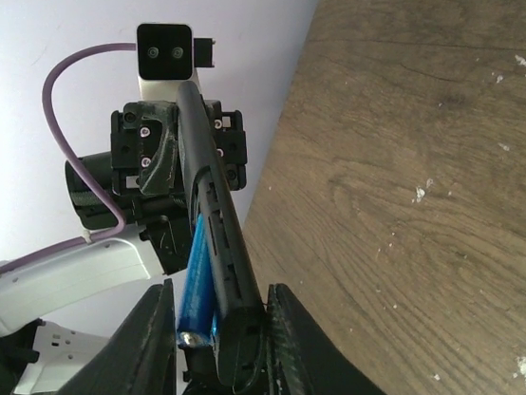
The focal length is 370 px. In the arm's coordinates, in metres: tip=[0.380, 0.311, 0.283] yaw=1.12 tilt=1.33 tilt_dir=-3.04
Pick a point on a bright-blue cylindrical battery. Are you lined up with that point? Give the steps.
Bright-blue cylindrical battery: pixel (195, 328)
Spot straight below the gripper: (236, 305)
Error right in the image ≈ 0.002 m
Error up in the image ≈ -0.006 m
Image right, in the arm's axes = (cos(yaw), sin(yaw)) = (cos(1.12), sin(1.12)) = (0.436, 0.900)
Image up, in the arm's axes = (-sin(yaw), cos(yaw)) = (-0.900, 0.436)
Move = error right * image right + error up * image up = 0.002 * (0.436, 0.900) + (-0.006) * (-0.900, 0.436) = (0.006, -0.001) m
New position = tip + move = (0.380, 0.311) + (0.006, -0.001) = (0.386, 0.310) m
Distance to move = sqrt(0.006^2 + (-0.001)^2) = 0.006 m
Lined up (within 0.02 m)? 0.006 < 0.02, so yes
